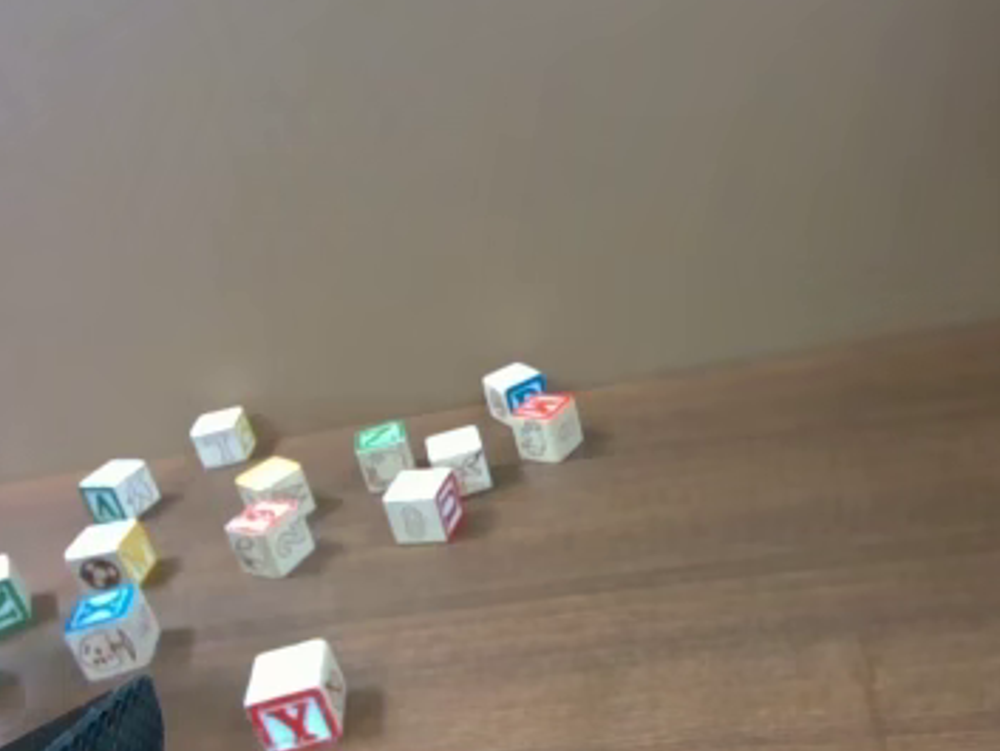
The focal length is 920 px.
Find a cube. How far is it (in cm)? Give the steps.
Location: (296, 681)
Edge pixels: (283, 650), (309, 749)
Span in pixels = √((309 − 283)² + (749 − 650)²) = 102 px
Real span ≈ 4.1 cm
Depth = focal length × real span ÷ span in pixels = 920 × 4.1 ÷ 102 = 37.0 cm
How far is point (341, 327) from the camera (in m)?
0.631
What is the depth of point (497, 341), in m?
0.635
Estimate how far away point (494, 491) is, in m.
0.534
